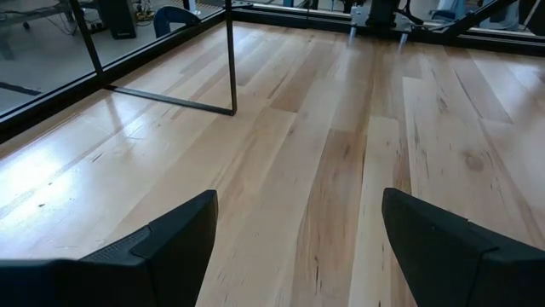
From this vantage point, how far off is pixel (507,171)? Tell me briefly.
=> From where the picture was taken, pixel (507,171) is about 276 mm away.
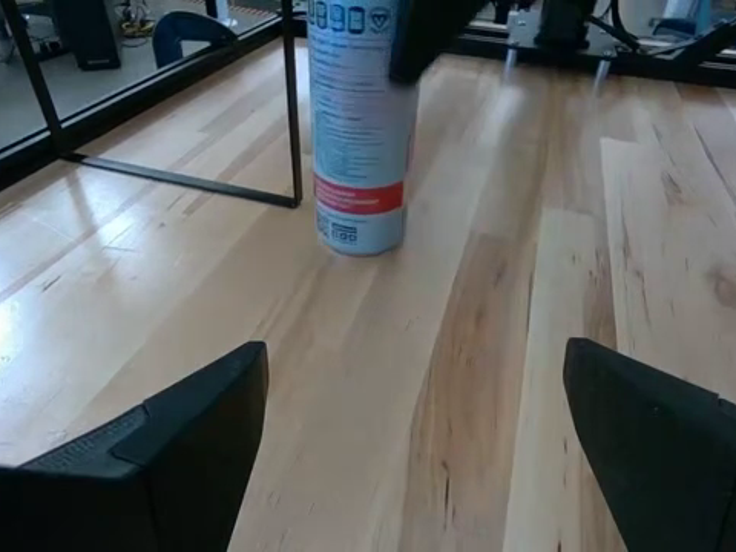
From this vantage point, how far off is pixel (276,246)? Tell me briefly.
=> From where the picture was taken, pixel (276,246) is about 308 mm away.
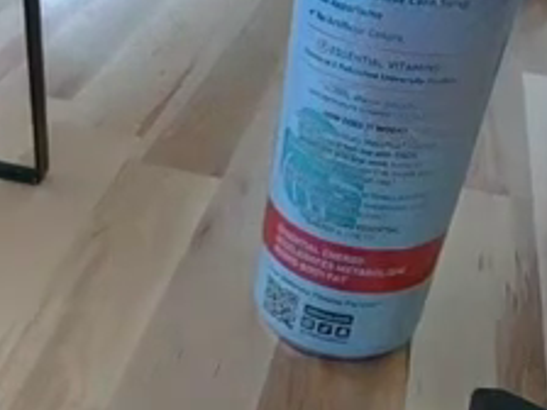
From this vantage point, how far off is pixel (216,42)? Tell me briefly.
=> From where the picture was taken, pixel (216,42) is about 477 mm away.
